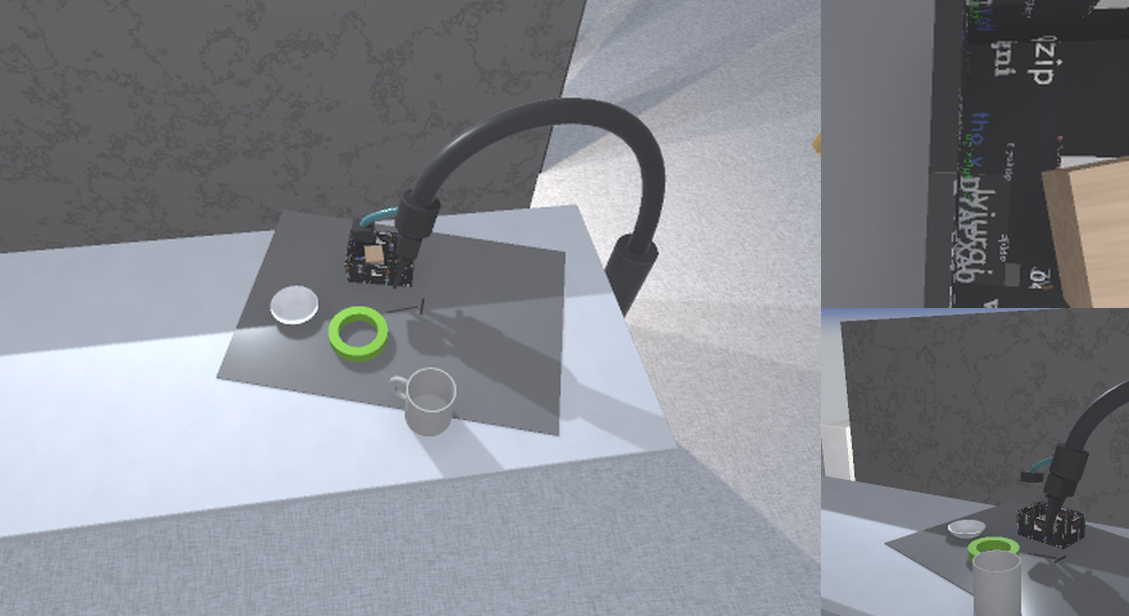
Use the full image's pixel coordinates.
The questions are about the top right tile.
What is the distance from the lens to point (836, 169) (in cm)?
13.6

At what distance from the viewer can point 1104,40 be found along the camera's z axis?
13.6cm

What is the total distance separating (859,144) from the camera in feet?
0.447

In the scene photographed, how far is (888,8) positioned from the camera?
0.138 metres

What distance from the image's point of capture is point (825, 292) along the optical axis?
13.4 cm

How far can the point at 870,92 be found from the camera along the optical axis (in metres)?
0.137

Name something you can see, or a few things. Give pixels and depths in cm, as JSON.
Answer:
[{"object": "bin", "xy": [1084, 86], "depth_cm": 13.6}]
